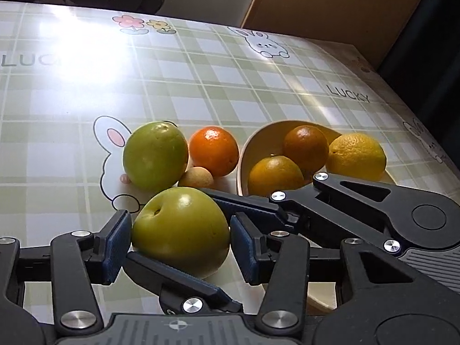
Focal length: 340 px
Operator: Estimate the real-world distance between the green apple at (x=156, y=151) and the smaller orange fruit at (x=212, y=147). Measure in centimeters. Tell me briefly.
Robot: Close to 5.0 cm.
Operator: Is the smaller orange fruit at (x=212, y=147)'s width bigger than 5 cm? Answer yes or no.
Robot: No.
